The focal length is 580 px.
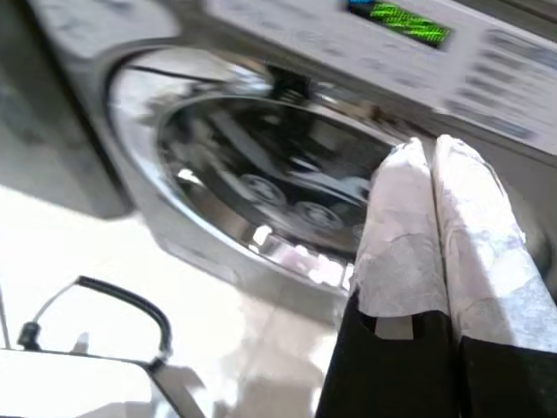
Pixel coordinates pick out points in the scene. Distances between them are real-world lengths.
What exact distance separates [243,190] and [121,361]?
1.848 ft

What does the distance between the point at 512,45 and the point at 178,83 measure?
0.34 m

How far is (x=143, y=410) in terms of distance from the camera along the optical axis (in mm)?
1123

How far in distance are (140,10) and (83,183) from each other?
0.68 meters

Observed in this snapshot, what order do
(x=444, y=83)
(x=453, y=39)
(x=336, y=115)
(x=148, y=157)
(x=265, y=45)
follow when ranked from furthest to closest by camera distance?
1. (x=148, y=157)
2. (x=336, y=115)
3. (x=265, y=45)
4. (x=444, y=83)
5. (x=453, y=39)

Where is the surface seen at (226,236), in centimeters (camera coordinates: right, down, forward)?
(-7.3, 3.8, 88.0)

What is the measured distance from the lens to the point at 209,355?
1185 millimetres

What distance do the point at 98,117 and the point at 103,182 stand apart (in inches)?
14.82

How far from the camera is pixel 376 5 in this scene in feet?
1.13

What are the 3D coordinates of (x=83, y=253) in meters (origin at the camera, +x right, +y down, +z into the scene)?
(-0.380, 0.085, 1.249)

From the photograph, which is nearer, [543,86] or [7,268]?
[543,86]

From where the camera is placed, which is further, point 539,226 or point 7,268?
point 7,268

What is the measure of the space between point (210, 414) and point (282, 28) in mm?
908

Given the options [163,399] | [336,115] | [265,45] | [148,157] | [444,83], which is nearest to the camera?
[444,83]

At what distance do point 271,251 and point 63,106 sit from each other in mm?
354

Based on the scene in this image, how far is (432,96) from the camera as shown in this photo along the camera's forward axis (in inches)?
15.68

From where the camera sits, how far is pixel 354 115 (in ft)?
1.60

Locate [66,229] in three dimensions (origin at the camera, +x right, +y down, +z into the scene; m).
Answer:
(-0.419, 0.037, 1.265)

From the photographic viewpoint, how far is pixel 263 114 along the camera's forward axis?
0.57 m

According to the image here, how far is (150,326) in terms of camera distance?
3.947ft

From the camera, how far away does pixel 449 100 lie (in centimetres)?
39.4

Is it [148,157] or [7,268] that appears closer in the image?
[148,157]

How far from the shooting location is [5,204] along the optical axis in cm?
127.8
